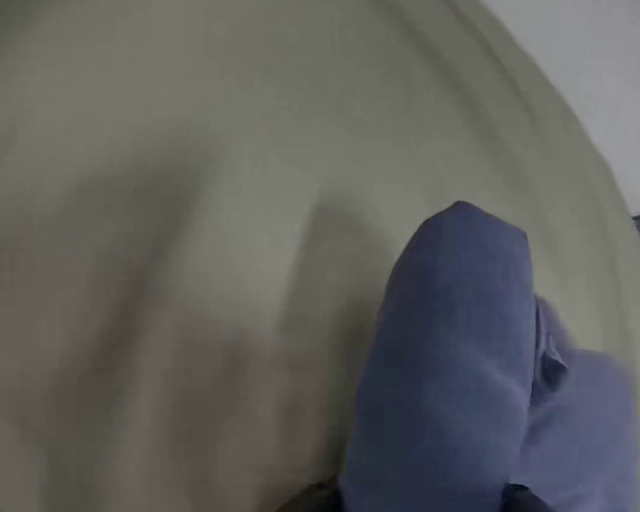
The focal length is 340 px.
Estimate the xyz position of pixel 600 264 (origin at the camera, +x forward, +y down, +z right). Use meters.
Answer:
(0.354, -0.006, 0.370)

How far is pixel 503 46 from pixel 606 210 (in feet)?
1.277

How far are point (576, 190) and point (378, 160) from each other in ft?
1.360

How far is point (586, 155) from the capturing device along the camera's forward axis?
610 millimetres

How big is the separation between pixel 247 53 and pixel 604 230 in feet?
1.931

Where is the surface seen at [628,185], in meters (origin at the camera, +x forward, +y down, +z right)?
(0.932, -0.350, 1.125)

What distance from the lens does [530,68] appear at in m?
0.612

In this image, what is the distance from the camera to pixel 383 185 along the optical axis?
0.164 m

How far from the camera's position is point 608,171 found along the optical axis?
865 millimetres

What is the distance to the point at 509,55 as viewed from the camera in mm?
505

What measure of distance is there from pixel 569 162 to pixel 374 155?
469 millimetres

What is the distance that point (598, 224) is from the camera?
42.7 centimetres

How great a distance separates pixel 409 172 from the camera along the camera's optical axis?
17.9cm

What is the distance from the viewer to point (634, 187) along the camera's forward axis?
925 mm

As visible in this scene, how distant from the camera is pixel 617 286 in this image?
38.8 cm

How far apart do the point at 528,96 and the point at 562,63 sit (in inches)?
22.94

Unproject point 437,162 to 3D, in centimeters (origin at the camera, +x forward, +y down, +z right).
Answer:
(19.9, -5.9, 6.8)
